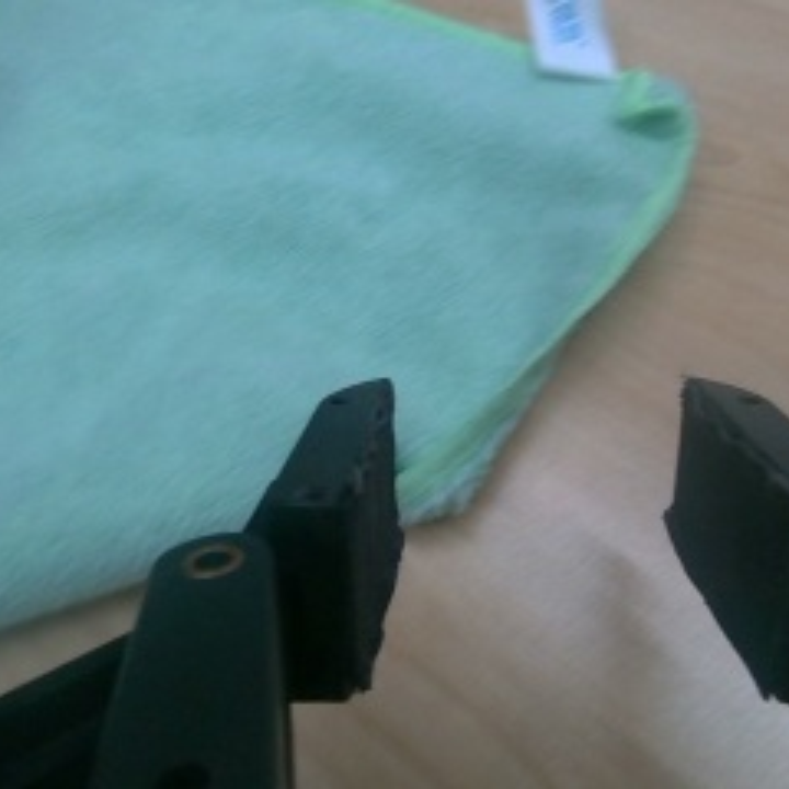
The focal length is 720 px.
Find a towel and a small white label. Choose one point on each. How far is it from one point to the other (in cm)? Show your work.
Towel: at (159, 215), depth: about 19.6 cm
Small white label: at (557, 54), depth: about 21.4 cm
Gap across the image: about 12.3 cm
Depth gap = 21.4 - 19.6 = 1.8 cm
Straight-line distance = sqrt(gap across the image^2 + depth gap^2) = sqrt(12.3^2 + 1.8^2) = 12.4 cm
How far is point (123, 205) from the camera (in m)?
0.199
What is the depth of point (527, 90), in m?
0.208
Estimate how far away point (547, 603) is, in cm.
14.4
